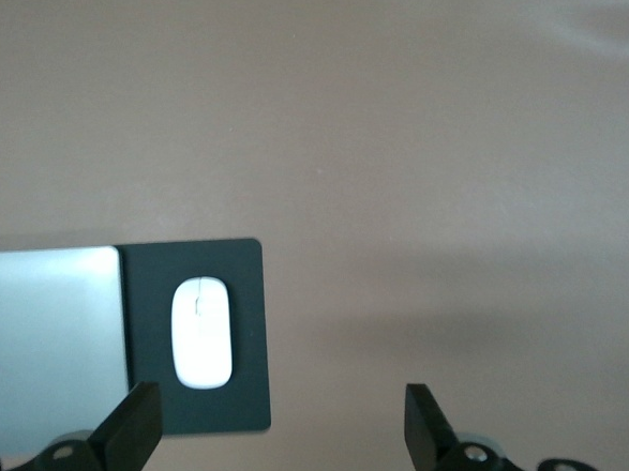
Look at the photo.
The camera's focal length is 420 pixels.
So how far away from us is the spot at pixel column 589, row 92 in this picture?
17.7 inches

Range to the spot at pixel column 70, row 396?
16.4 inches

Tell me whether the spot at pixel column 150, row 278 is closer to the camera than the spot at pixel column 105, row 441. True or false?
false

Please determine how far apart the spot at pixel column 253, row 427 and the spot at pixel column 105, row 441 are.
13.9 inches

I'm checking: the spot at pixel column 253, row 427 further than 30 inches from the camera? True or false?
false

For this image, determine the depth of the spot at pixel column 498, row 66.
17.5 inches

